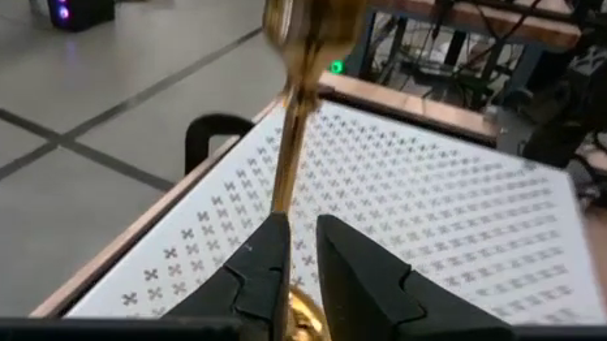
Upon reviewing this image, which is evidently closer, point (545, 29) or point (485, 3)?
point (545, 29)

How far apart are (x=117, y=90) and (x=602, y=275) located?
8.209 feet

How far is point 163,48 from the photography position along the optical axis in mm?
3034

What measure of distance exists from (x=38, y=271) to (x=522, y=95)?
1.46 metres

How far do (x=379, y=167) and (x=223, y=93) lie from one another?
7.890 feet

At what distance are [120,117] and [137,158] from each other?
1.356ft

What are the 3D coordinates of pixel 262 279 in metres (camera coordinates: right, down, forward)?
(-0.007, 0.018, 0.071)

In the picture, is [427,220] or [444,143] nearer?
[427,220]

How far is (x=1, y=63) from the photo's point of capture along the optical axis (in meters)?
2.50

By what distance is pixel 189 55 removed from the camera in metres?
3.00

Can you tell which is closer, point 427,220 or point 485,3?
point 427,220

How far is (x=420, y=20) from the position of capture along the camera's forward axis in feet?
5.21

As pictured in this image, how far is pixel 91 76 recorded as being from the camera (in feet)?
8.31

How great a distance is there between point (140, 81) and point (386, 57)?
155.1cm

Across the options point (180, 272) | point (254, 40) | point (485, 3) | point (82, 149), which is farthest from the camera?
point (254, 40)

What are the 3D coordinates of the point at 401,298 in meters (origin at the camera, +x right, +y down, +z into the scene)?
(0.015, 0.020, 0.067)

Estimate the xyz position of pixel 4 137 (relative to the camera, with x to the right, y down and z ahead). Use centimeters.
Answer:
(-144.3, -16.0, 189.8)

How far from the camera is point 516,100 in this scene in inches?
29.59

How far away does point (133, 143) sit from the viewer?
2.01 metres

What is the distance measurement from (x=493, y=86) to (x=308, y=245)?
8.526ft

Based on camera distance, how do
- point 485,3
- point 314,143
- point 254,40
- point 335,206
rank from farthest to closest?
1. point 254,40
2. point 485,3
3. point 314,143
4. point 335,206

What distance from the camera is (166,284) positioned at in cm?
19.2

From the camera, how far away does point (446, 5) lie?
1.50 m
